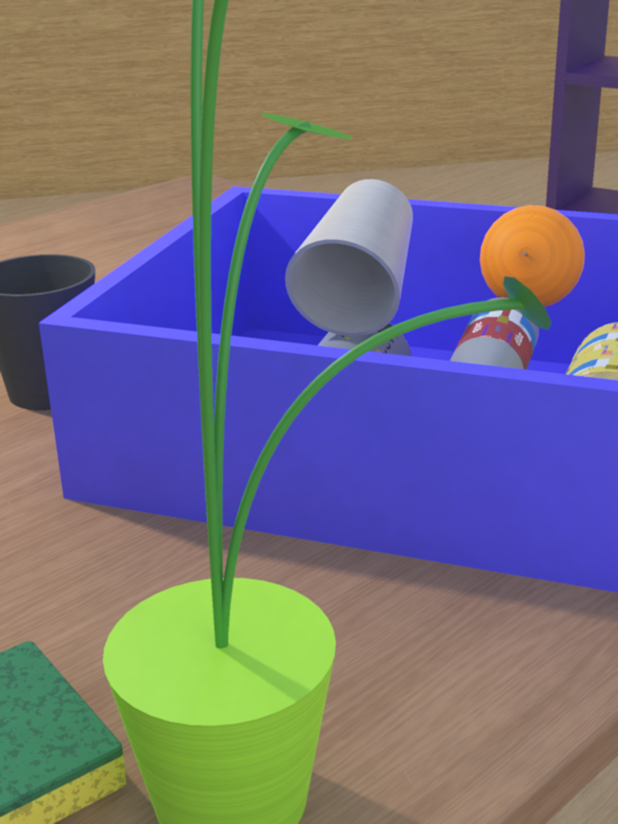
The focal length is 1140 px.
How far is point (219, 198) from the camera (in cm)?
89.3
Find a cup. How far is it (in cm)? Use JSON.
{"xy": [348, 273], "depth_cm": 80.5}
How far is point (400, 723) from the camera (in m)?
0.534
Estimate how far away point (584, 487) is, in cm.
60.1
